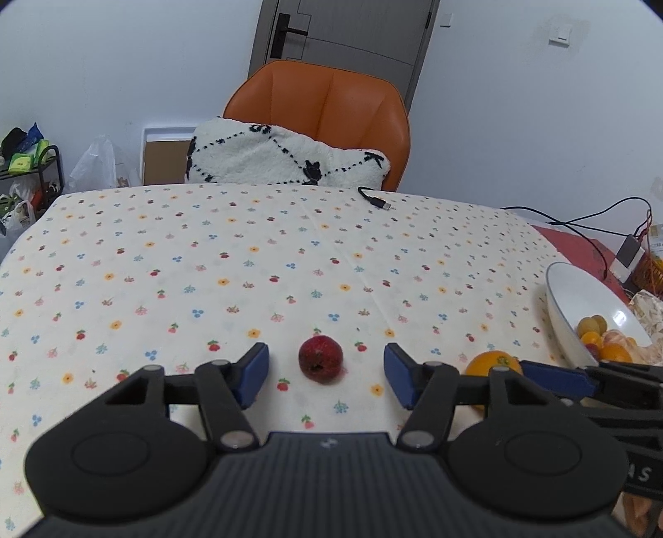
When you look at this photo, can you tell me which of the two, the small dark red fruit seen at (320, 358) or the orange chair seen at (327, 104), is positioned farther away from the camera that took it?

the orange chair

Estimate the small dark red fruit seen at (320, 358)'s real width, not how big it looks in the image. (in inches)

0.9 inches

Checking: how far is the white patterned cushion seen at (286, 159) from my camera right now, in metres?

0.665 metres

